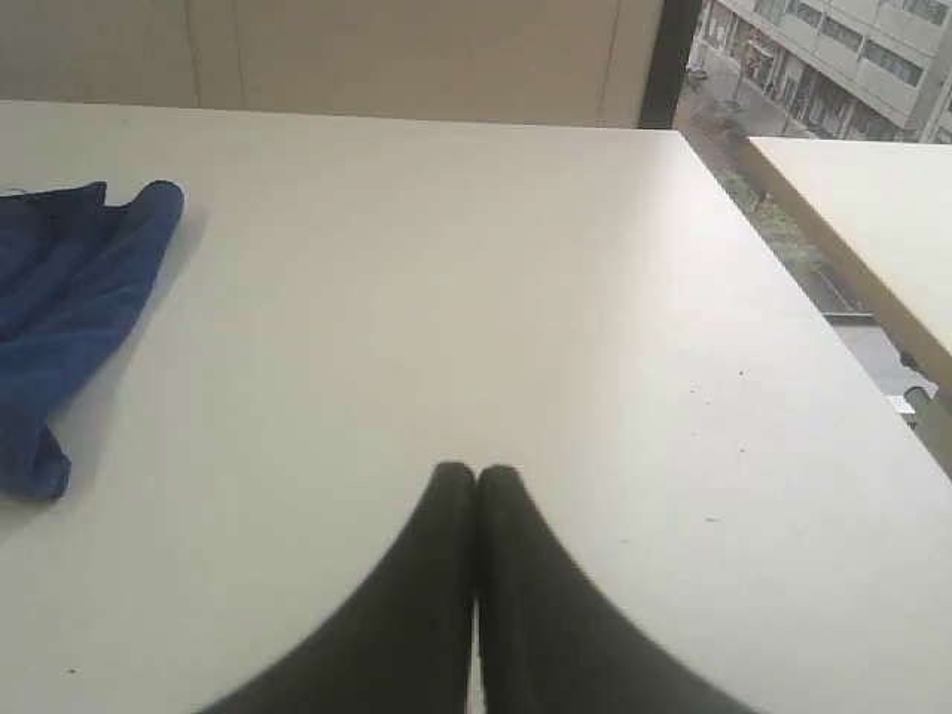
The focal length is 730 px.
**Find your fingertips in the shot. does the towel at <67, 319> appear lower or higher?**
The towel at <67, 319> is higher in the shot.

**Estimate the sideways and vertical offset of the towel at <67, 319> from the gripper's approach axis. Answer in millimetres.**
It's 211 mm to the left and 59 mm down.

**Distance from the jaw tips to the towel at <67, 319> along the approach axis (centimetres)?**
Close to 26.8 cm.

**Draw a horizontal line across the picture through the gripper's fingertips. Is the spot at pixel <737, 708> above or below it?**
The spot at pixel <737, 708> appears below the gripper's fingertips in the picture.

